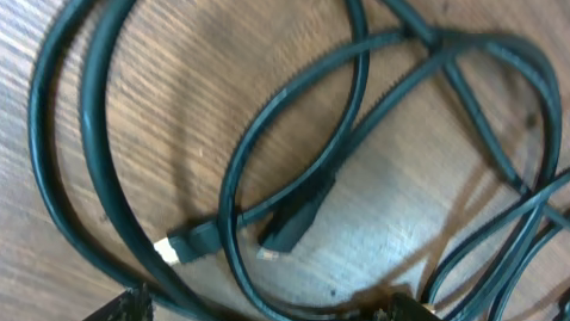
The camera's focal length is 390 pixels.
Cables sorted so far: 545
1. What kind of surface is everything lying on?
Everything is lying on a brown surface with a wood-grain look.
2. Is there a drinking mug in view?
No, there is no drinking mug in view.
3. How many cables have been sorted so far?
So far, 545 cables have been sorted.
4. Length of the straight line joining the spot at (184, 245) and the surface at (20, 187)?
5.8 cm.
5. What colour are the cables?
The cables are a dark colour, close to black with a bluish-green tint.
6. What is the depth value of the surface at (503, 102)?
17.3 cm.
